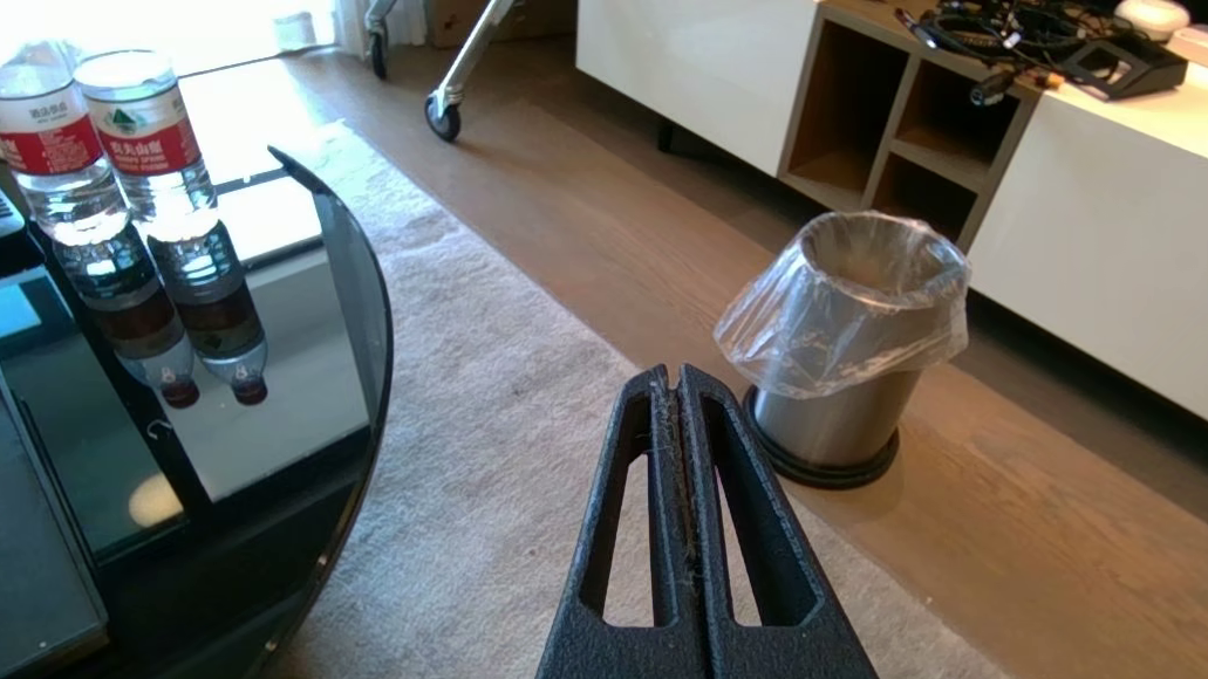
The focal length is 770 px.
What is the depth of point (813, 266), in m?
0.869
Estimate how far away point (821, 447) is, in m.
1.024
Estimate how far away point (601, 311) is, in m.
1.307
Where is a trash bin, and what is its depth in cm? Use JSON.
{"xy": [848, 317], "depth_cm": 84.4}
